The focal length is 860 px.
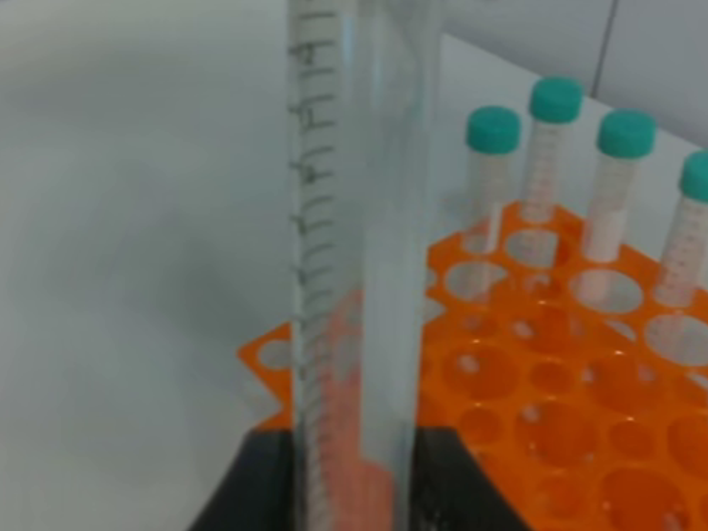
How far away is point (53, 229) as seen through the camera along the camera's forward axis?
466mm

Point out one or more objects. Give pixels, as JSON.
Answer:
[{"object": "rack", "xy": [548, 480]}, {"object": "clear tube", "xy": [355, 252]}]

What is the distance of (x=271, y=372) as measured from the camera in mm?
340

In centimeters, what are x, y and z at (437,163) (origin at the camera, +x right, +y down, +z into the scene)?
(5.1, -6.2, 52.6)

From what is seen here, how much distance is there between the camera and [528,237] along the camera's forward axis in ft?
1.23

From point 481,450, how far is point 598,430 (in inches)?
1.57

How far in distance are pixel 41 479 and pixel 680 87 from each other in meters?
0.47

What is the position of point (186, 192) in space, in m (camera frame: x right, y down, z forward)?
(-0.096, -0.042, 0.493)

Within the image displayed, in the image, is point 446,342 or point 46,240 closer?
point 446,342

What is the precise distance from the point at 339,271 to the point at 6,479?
29.6cm

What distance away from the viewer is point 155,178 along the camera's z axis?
0.50m

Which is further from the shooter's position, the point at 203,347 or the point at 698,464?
the point at 203,347

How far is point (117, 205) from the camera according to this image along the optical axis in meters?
0.48

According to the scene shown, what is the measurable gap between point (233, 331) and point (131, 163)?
16.1cm

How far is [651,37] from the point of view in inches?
23.40

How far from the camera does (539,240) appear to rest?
14.79 inches

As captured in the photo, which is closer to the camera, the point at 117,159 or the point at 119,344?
the point at 119,344

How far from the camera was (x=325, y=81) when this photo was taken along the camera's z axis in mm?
90
